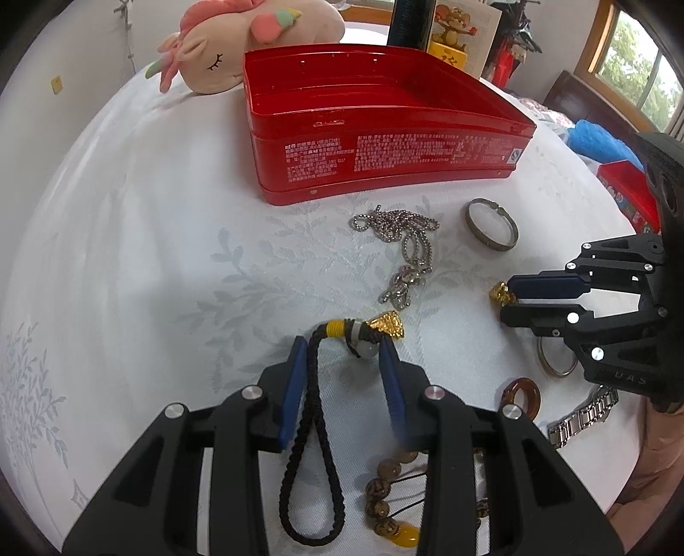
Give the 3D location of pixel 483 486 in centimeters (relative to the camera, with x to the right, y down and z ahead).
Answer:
(7.6, 11.1, 9.3)

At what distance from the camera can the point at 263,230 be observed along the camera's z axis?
0.527ft

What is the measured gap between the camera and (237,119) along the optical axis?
0.232 meters

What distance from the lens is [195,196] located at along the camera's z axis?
0.567 feet

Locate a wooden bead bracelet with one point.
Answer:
(384, 496)

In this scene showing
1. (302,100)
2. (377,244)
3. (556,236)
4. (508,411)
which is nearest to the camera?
(508,411)

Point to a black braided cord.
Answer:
[314, 427]

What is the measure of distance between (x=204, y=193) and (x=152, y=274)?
0.075 m

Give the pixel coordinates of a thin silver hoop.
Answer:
(555,359)

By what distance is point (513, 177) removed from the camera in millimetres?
223

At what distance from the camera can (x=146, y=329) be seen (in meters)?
0.122

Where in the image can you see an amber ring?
[521,395]

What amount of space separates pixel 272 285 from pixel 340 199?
7.9 centimetres

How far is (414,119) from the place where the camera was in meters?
0.139

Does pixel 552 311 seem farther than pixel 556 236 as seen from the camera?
No

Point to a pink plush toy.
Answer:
(240, 43)

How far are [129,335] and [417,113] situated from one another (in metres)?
0.225

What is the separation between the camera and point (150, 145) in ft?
0.695

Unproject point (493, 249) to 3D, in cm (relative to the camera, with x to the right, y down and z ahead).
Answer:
(11.0, -2.3, 17.0)

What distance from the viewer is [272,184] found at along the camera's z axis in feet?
0.510

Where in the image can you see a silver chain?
(394, 226)

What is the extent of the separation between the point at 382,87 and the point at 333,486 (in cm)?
43.3

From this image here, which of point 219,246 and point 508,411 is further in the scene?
point 219,246
